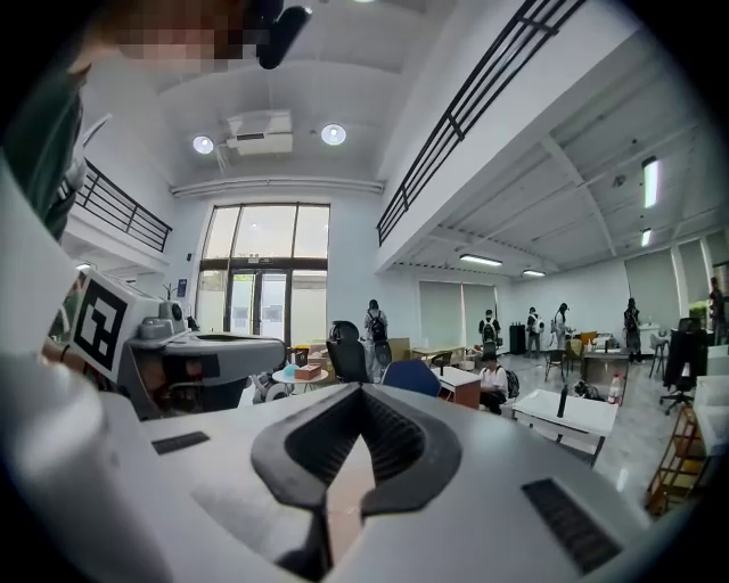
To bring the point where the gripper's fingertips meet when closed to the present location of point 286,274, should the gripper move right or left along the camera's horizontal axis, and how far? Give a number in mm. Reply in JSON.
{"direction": "left", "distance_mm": 1843}

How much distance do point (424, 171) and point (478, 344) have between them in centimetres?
482.8

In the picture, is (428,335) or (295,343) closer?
(295,343)

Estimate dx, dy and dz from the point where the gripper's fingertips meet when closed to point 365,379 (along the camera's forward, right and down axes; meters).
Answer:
(1.070, 0.020, 0.542)

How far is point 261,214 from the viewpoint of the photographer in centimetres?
395.6

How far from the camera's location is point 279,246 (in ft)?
12.949

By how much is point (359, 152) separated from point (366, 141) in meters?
0.348

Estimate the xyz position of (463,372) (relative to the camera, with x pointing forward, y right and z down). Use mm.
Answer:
(1751, 1167, 879)

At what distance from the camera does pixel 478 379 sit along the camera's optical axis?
1.499m

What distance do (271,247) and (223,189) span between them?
86.05 inches

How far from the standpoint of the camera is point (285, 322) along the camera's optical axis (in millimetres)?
3778

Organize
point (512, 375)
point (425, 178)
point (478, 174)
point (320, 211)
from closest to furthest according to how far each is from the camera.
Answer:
point (478, 174) → point (512, 375) → point (425, 178) → point (320, 211)

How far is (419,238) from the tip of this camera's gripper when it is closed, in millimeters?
2582

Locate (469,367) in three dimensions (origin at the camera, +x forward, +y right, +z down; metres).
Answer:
(3.719, 2.663, 1.735)

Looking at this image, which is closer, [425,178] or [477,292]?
[425,178]

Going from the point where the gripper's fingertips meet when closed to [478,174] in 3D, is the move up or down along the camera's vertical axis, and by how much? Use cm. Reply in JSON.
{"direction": "up", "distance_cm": 110.8}

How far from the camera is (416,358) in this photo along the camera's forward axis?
148.98 inches

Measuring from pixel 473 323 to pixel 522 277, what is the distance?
7.477ft

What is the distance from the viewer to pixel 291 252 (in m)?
3.977

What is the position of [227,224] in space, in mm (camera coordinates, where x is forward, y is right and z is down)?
(3715, -3672, -1976)

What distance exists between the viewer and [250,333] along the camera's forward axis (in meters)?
3.582

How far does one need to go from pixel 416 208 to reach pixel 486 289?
4336 mm

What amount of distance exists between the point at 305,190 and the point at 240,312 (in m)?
3.475

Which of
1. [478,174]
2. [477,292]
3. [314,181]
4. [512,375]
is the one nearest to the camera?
[478,174]

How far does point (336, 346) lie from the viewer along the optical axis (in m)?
1.326

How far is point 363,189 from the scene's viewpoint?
406.4cm

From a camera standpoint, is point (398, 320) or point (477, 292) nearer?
point (398, 320)
